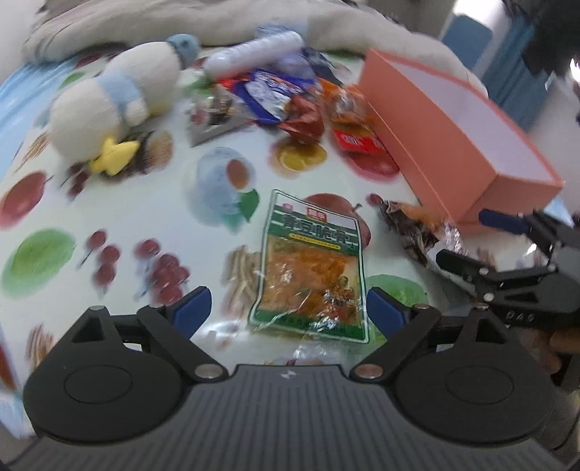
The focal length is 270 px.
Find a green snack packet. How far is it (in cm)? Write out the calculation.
Pixel: (311, 264)
Opposite edges: (261, 257), (363, 275)
Size in pixels = √((363 - 261)² + (275 - 257)²) = 104 px
Actual size ≈ 9.8 cm
Distance = focal length × actual size / size in pixels = 270 × 9.8 / 104 = 25.4 cm
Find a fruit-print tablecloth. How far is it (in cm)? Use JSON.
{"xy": [144, 202], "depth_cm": 25.8}
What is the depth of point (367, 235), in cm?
28.7
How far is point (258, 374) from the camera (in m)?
0.059
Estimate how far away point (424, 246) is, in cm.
25.0
